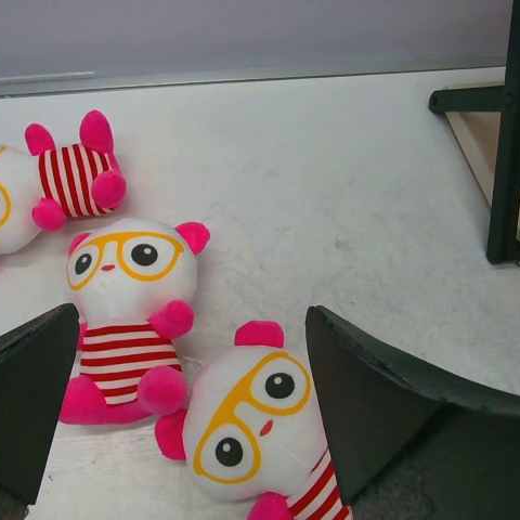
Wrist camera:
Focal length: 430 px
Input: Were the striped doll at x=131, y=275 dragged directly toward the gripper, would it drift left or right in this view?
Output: right
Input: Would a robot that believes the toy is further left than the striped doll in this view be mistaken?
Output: no
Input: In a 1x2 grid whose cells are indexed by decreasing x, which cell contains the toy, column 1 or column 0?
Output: column 1
